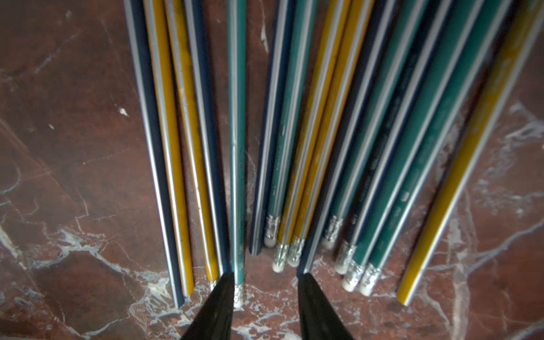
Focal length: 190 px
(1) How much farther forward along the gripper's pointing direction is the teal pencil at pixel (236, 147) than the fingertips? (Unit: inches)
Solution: 0.8 inches.
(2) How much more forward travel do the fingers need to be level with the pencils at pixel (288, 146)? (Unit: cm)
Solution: 1.8 centimeters.
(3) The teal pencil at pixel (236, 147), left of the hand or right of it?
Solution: Left.
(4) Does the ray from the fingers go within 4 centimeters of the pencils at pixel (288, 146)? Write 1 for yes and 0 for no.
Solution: 0
